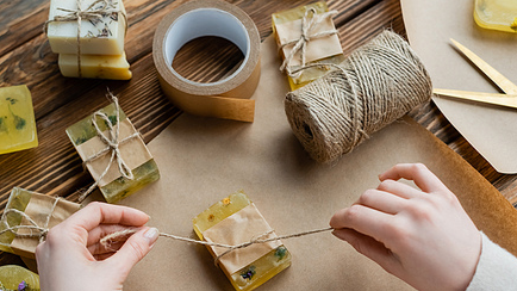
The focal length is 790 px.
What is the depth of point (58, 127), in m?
0.737
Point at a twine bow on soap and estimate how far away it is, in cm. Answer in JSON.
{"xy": [110, 146], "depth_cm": 70.1}
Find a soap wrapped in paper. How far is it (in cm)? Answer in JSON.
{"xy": [237, 231], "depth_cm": 69.1}
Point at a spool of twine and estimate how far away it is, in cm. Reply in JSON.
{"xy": [357, 97], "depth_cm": 67.9}
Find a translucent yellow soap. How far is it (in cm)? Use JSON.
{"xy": [254, 267], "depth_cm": 68.8}
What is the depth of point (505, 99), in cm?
72.4
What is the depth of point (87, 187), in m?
0.725
